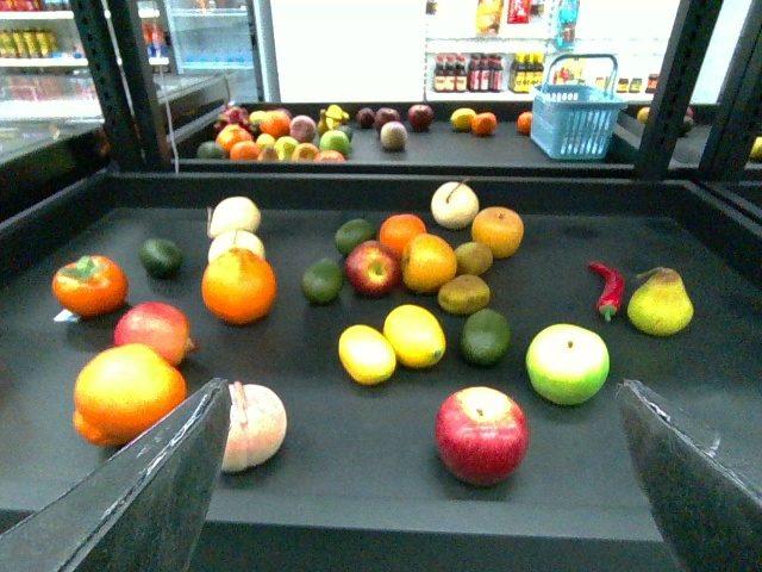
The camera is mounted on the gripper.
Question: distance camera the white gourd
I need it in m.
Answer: 0.423

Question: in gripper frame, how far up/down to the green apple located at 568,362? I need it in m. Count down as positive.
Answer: 0.247

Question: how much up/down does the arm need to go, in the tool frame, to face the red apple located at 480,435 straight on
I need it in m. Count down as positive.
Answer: 0.240

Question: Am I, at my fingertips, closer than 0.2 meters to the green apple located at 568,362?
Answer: No

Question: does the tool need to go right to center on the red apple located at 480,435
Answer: Yes

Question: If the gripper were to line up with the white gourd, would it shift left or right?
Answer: left

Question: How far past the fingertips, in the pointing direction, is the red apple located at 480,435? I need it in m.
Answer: 0.214

